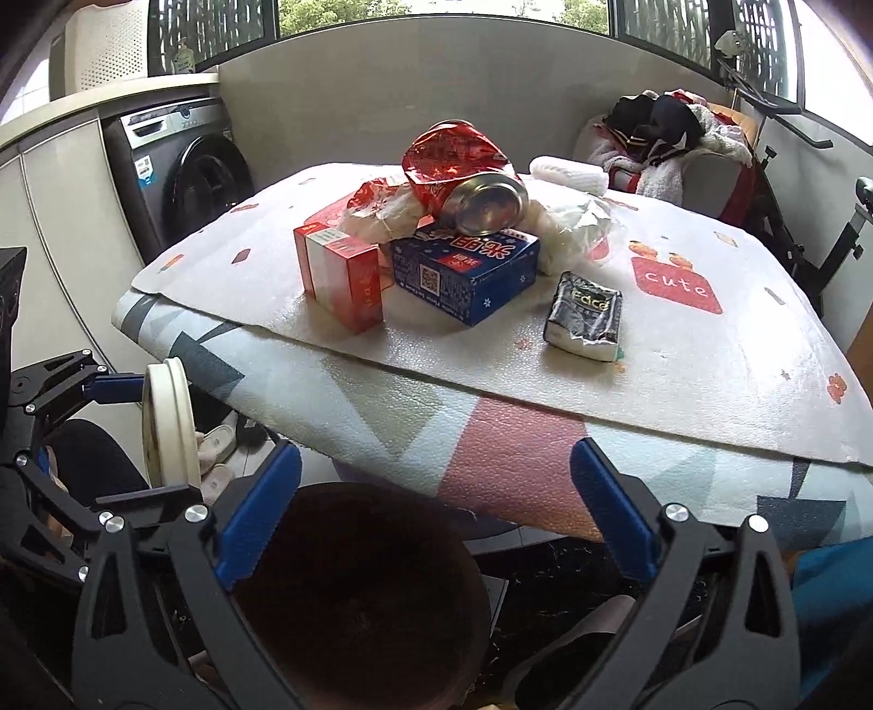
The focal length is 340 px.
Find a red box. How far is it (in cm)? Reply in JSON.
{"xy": [340, 284], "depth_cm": 20.8}
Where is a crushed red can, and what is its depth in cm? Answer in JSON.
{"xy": [464, 181], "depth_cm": 19.4}
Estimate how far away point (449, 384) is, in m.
0.189
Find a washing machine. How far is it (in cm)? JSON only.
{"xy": [185, 170], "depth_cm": 64.0}
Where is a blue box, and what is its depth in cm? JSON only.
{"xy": [470, 273], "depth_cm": 20.1}
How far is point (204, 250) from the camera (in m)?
0.382
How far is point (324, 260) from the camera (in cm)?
21.2
